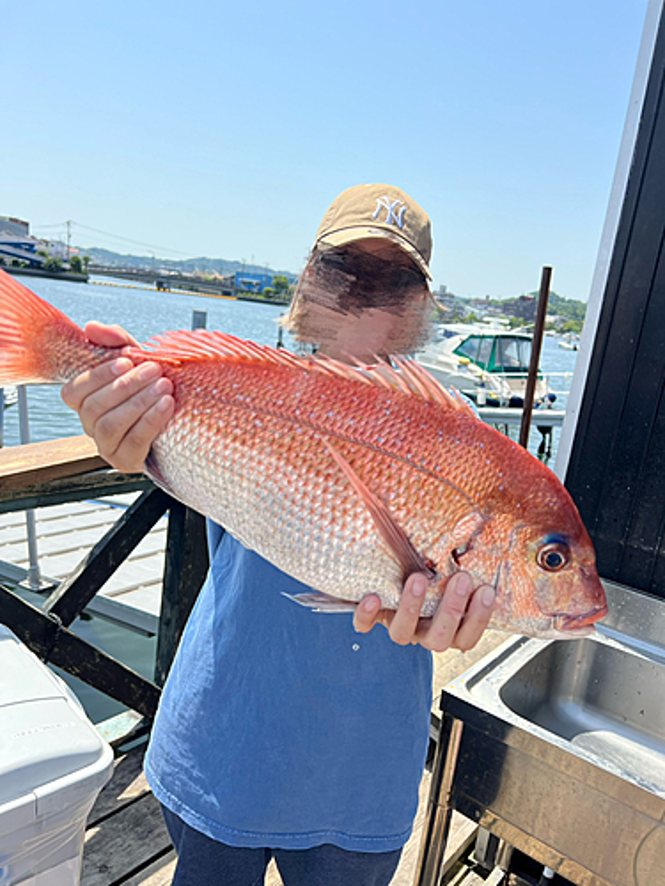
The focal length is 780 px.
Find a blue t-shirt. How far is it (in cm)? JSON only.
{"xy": [288, 720], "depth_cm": 117.2}
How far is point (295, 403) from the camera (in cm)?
107.2
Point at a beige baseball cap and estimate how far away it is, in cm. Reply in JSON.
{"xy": [378, 220], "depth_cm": 120.0}
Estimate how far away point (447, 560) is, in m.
1.007
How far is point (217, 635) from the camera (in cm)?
122.3
